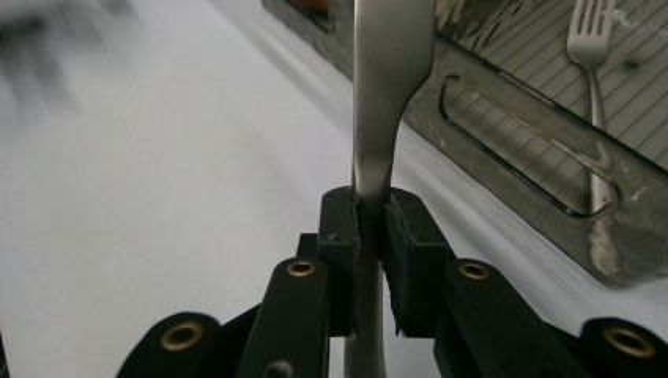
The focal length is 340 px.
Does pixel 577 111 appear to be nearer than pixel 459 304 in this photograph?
No

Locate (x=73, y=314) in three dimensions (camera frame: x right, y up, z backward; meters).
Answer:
(-0.148, -0.071, -0.194)

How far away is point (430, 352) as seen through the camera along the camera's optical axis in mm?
156

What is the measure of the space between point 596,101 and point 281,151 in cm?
19.4

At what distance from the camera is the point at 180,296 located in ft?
0.616

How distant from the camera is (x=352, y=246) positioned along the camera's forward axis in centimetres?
7.4

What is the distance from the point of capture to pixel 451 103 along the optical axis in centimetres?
22.1

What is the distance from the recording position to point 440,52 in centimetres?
14.8

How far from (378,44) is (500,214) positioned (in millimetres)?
133

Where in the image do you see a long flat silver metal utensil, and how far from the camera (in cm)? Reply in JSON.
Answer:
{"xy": [386, 87], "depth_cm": 8.9}

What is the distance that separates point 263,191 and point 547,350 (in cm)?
17.8

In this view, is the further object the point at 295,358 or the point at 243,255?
the point at 243,255

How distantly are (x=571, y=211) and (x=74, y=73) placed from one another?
37.4 centimetres

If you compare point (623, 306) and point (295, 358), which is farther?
point (623, 306)

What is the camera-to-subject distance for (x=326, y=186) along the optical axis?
204mm

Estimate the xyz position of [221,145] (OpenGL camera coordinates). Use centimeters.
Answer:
(-7.6, 2.9, -23.2)

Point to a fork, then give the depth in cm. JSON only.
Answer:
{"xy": [591, 48], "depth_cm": 22.2}

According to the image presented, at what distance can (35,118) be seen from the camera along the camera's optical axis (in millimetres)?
275

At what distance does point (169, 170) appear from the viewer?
229mm
